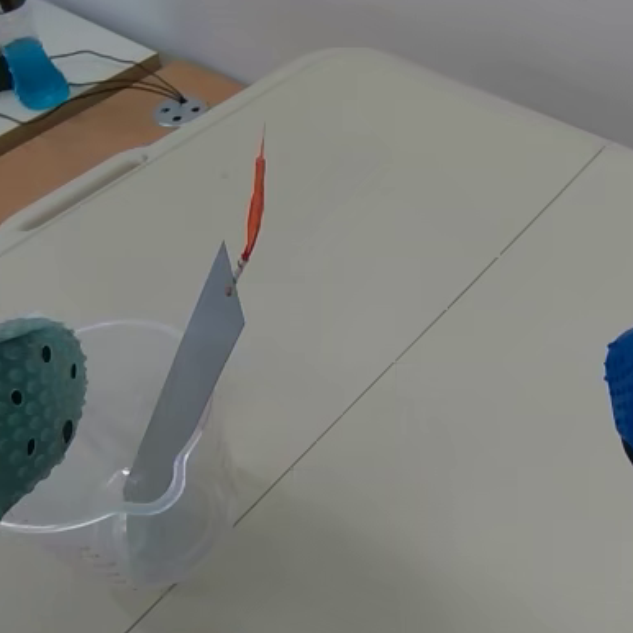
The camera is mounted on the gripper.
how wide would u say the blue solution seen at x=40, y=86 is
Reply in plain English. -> To fit around the blue solution seen at x=40, y=86, the fingers should spread 2.4 inches.
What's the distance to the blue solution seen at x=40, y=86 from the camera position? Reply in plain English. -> The depth at the blue solution seen at x=40, y=86 is 35.3 inches.
